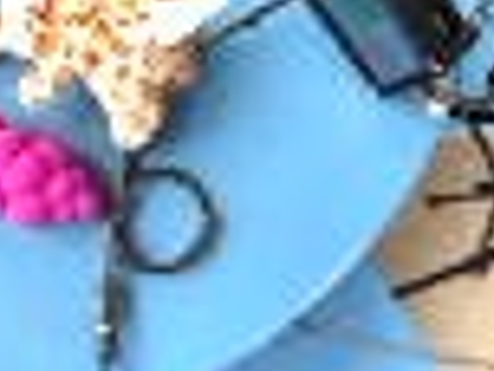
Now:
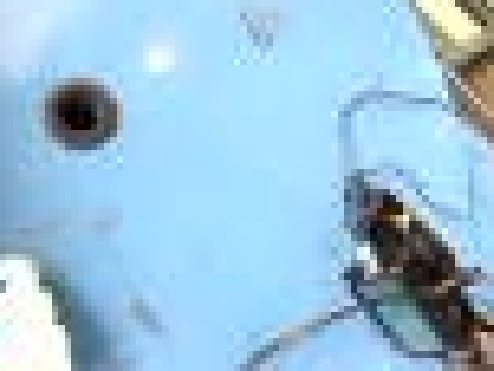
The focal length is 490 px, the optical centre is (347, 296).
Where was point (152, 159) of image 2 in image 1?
out of view
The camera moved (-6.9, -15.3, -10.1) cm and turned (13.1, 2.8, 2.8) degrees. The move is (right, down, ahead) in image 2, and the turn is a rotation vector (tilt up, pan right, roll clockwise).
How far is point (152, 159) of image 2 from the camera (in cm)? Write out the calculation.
Match in image 1: out of view, so can't triangulate
Depth by eye ≈ 44.1 cm
